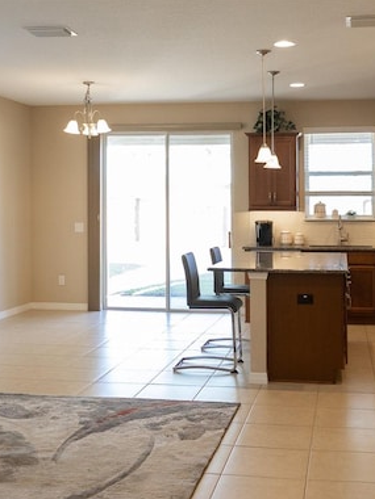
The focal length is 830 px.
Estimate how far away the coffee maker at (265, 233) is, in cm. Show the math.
Edge pixels: (264, 219), (264, 247)
True size ≈ 32.4 cm
Apparent size = 247 - 219 = 28 px
Distance = focal length · true size / apparent size = 830 · 32.4 / 28 = 960.4 cm
